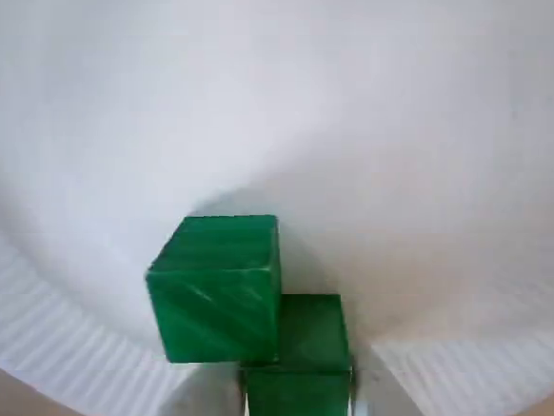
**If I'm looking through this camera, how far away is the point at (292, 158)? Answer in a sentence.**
The point at (292, 158) is at a depth of 0.093 m.

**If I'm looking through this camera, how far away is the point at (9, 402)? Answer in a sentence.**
The point at (9, 402) is at a depth of 0.141 m.

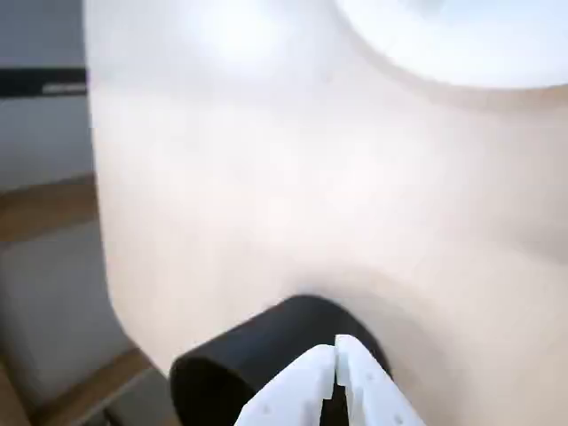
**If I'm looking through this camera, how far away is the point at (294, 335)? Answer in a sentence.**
The point at (294, 335) is at a depth of 0.194 m.

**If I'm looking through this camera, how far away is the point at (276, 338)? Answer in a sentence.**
The point at (276, 338) is at a depth of 0.189 m.

